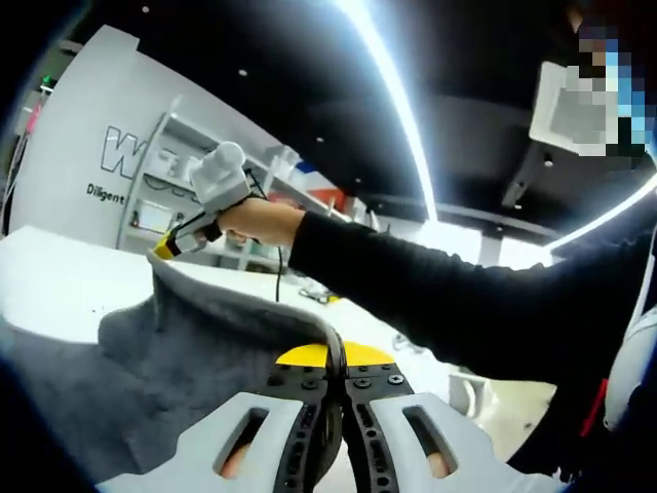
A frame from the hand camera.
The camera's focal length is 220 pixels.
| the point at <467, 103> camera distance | 1.597 m |
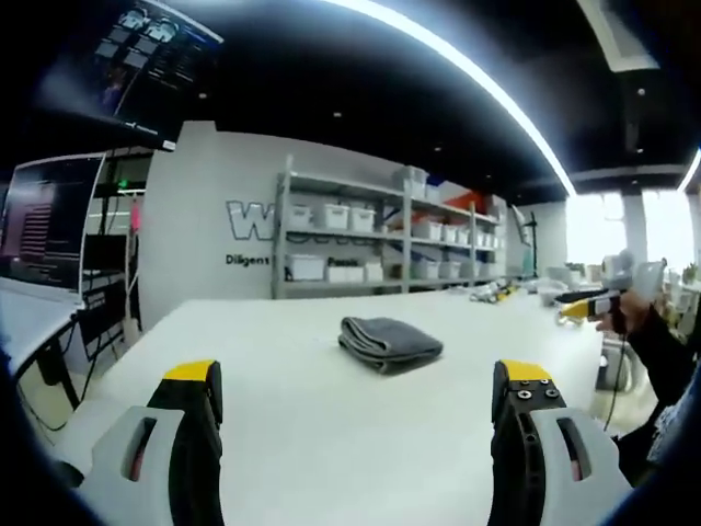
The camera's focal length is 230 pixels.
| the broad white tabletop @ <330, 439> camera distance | 0.215 m |
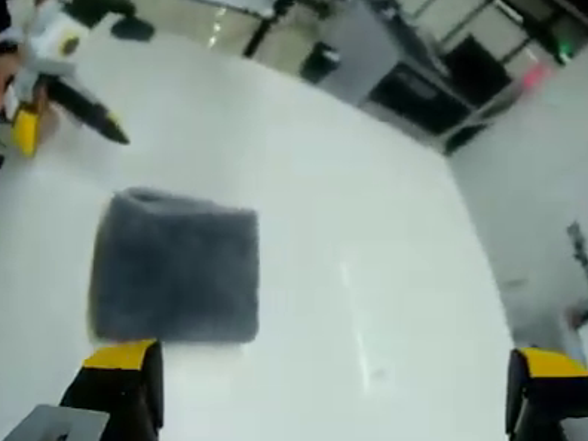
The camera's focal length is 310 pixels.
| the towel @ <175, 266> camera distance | 0.314 m |
